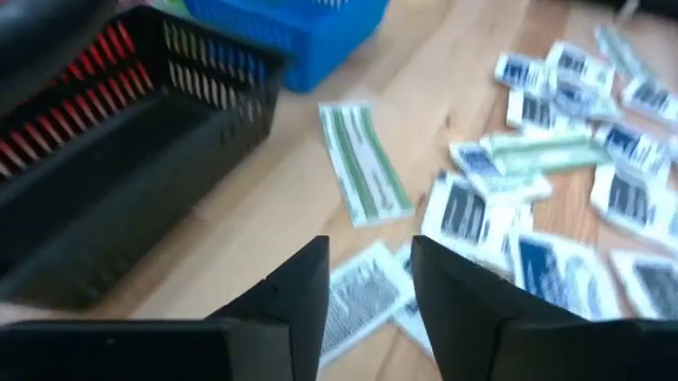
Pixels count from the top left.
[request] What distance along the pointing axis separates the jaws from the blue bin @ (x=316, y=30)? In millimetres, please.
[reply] Looks like 115 mm.
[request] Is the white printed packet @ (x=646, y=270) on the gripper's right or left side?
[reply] From what I can see, right.
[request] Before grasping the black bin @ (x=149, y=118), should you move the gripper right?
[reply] No
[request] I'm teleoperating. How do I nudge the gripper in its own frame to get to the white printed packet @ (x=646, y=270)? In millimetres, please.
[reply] Go 146 mm to the right, 41 mm down and 54 mm forward.
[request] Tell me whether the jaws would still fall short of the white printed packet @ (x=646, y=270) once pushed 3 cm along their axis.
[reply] Yes
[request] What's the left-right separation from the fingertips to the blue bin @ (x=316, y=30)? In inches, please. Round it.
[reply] Just about 1 in to the left.
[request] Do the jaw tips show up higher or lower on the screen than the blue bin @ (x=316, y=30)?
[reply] The jaw tips are lower in the image.
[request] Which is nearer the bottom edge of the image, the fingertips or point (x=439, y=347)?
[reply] Point (x=439, y=347) is closer to the bottom edge than the fingertips.
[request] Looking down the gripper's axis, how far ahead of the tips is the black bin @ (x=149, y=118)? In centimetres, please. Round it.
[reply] Roughly 12 cm.
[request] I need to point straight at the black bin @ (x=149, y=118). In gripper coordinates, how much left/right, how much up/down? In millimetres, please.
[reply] The alignment correction needed for the black bin @ (x=149, y=118) in the gripper's frame is 129 mm to the left and 28 mm up.
